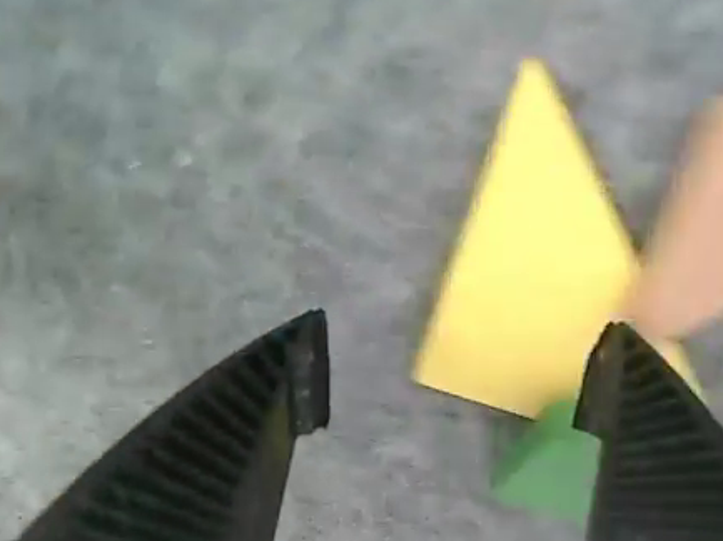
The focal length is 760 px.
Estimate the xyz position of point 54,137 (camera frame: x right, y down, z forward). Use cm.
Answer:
(-6.0, -2.6, 14.7)

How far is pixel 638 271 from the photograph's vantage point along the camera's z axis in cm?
14.6

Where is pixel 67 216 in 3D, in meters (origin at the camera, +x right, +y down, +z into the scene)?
(-0.061, -0.011, 0.156)

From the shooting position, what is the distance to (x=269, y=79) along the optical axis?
0.137m

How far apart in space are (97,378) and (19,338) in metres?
0.020

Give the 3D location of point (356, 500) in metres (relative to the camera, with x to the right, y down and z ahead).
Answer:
(-0.001, 0.056, 0.190)

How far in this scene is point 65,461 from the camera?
194mm

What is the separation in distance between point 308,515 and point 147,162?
9.8 centimetres

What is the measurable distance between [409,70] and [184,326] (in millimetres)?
76

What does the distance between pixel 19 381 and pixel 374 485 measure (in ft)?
0.287

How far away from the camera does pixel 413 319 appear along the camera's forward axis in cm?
16.2

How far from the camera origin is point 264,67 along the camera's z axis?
0.136 m

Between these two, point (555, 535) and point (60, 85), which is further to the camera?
point (555, 535)

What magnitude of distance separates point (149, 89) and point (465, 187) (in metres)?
0.063

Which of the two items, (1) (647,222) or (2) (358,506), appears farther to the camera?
(2) (358,506)

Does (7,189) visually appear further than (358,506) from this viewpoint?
No

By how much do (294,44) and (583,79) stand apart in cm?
5.2

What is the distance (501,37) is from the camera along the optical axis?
0.425 ft

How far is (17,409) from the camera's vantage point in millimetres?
186

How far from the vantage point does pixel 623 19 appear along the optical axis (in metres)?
0.126

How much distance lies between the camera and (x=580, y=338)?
15.5 cm
